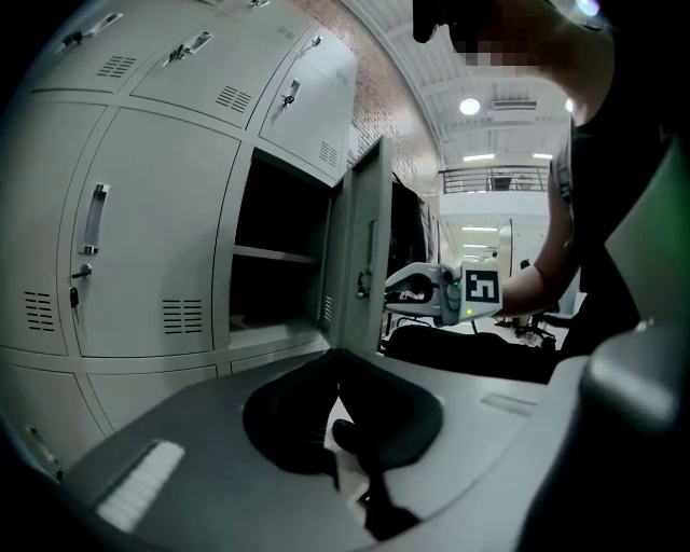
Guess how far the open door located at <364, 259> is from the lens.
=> roughly 24.3 cm
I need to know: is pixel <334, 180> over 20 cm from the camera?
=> yes
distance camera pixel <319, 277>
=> roughly 44.5 cm
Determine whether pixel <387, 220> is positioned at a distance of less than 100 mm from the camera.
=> no
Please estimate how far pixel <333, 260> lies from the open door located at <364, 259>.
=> roughly 14.3 cm
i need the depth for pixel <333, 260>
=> roughly 37.4 cm
